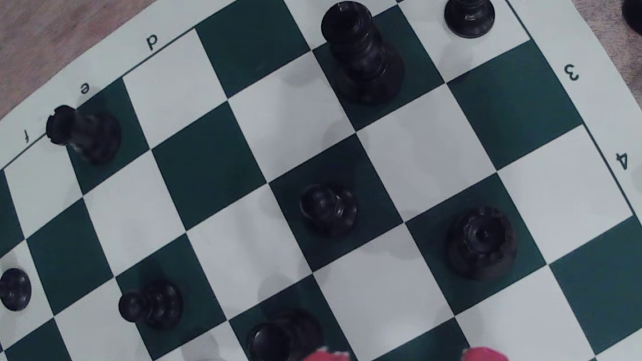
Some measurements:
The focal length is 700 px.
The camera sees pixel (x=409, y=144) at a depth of 0.25m.
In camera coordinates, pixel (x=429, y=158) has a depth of 0.24m.
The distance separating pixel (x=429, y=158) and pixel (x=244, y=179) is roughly 0.07m.
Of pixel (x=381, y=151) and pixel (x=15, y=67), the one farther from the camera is pixel (x=15, y=67).
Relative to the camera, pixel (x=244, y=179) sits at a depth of 0.26m.
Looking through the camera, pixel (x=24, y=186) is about 0.28m away.
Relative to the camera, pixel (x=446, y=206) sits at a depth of 0.24m.
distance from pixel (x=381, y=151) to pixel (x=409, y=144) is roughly 0.01m
